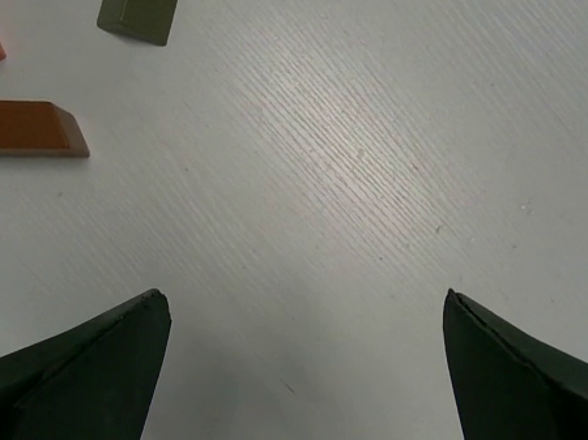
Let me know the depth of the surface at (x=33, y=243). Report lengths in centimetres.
about 29.8 cm
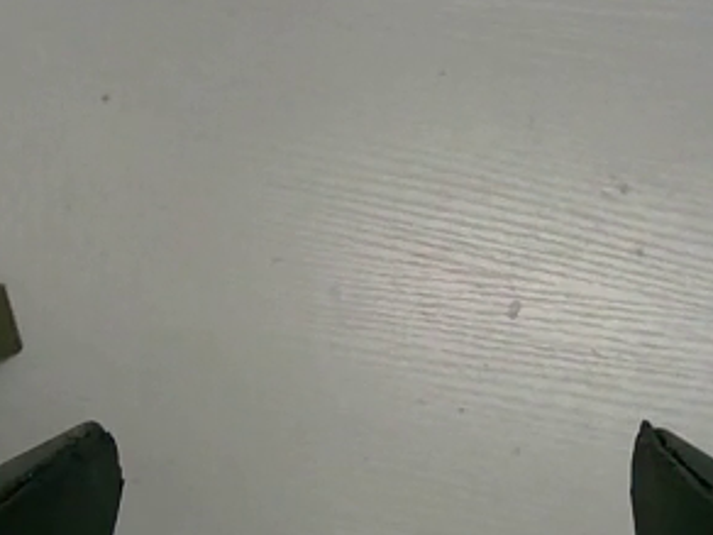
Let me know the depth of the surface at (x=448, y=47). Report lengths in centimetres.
about 35.8 cm
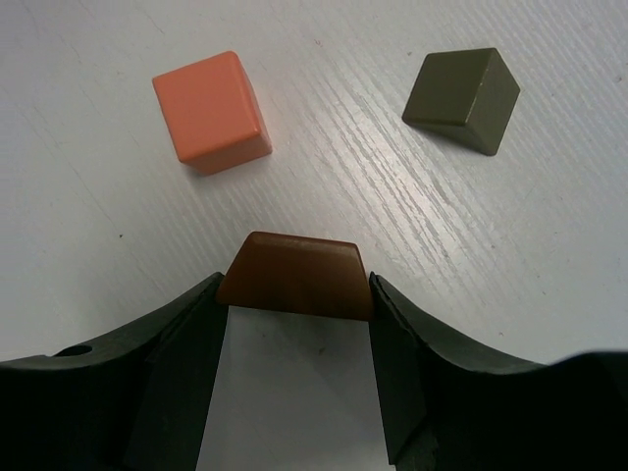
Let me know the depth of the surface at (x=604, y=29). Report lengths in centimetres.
about 15.0 cm
